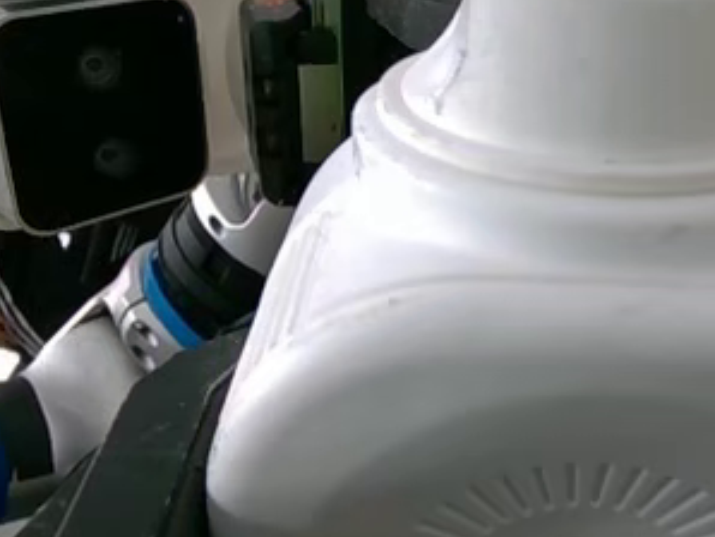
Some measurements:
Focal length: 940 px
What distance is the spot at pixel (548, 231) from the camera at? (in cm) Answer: It's about 6.3 cm away.
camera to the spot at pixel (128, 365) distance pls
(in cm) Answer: Depth: 35.7 cm.
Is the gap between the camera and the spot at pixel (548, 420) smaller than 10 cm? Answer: yes
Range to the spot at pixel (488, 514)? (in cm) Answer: 6.7 cm from the camera.
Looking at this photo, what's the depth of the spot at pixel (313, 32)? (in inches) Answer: 7.0 in or so.
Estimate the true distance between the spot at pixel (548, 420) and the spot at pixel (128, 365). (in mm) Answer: The distance is about 312 mm.
